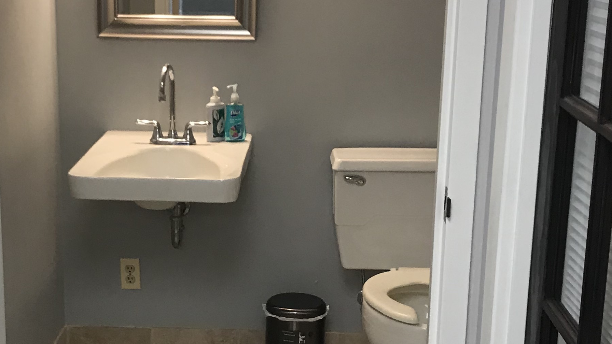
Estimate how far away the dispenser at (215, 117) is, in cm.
362.9
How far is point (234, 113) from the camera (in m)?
3.603
